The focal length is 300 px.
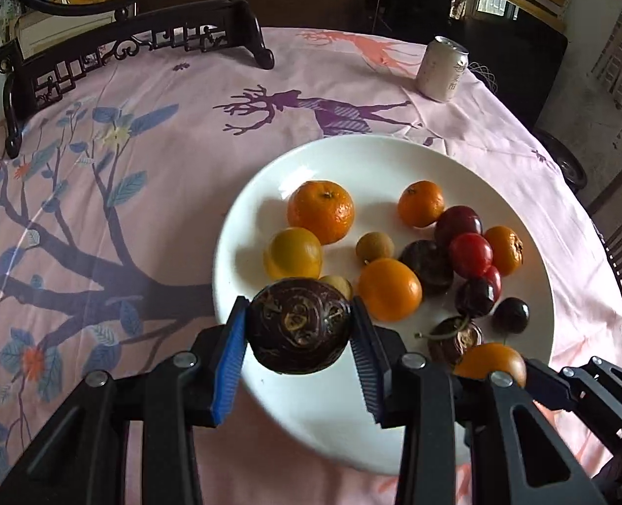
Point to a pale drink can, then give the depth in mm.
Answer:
[443, 69], 333 mm

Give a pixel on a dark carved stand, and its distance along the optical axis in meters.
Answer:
(135, 42), 0.282 meters

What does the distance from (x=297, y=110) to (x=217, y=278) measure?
222 mm

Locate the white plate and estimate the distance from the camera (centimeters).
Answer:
(332,426), 14.2 centimeters

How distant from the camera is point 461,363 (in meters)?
0.127

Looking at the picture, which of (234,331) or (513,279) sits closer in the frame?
(234,331)

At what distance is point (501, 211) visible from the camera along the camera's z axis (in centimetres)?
23.2

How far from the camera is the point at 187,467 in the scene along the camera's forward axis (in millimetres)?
45

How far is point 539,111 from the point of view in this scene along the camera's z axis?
105.1 cm

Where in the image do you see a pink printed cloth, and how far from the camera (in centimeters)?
(76, 219), 19.9 centimeters

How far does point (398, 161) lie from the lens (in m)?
0.252

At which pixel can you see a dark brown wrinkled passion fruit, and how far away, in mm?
(300, 332), 105 mm

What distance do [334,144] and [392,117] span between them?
0.137 m

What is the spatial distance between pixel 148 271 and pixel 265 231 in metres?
0.087

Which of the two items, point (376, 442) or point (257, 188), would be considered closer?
point (376, 442)

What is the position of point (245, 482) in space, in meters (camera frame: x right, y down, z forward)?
(-0.035, 0.133, 0.134)

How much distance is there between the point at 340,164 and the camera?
238 mm

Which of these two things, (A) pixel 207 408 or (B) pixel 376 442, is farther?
(B) pixel 376 442

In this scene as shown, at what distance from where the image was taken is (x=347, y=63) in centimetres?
39.7

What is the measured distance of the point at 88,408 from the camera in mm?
54

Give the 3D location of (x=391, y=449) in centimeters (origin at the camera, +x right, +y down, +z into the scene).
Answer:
(4.5, 10.8, 13.6)

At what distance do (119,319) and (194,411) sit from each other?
14.1 cm
